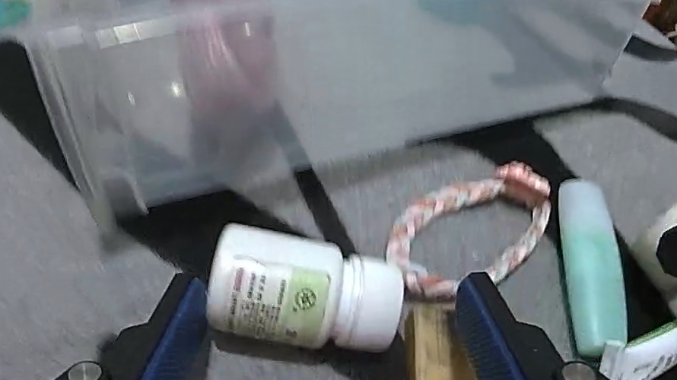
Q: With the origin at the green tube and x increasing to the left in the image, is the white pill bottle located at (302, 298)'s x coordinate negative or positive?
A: positive
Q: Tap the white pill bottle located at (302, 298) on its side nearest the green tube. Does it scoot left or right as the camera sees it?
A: left
